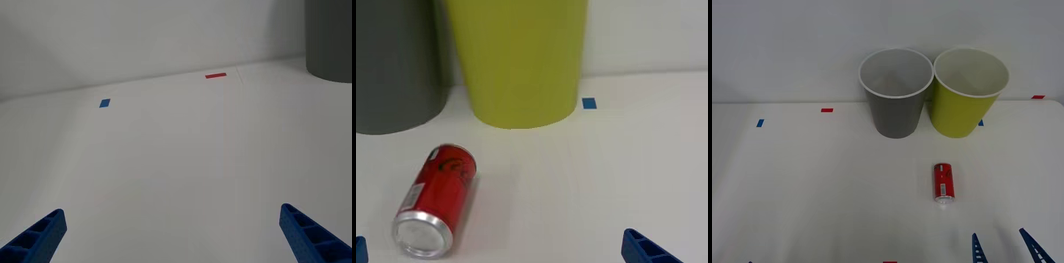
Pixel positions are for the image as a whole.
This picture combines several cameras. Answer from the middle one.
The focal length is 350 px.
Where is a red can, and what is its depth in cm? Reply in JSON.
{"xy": [437, 211], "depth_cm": 27.8}
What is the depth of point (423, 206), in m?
0.277
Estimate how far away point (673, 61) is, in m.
0.587
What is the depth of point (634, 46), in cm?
57.7
